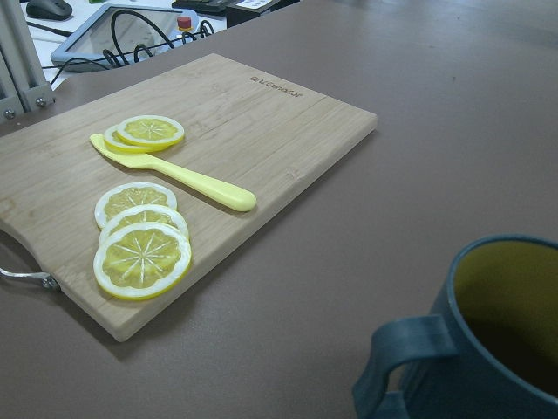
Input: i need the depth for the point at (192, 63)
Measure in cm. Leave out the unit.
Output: 49.6
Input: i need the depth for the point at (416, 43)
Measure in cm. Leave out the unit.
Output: 64.1
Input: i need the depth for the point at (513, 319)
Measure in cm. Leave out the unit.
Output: 21.2
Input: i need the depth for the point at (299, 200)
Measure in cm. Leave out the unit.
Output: 34.3
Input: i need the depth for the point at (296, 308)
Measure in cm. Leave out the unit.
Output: 26.3
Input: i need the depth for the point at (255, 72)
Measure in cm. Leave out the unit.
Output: 48.5
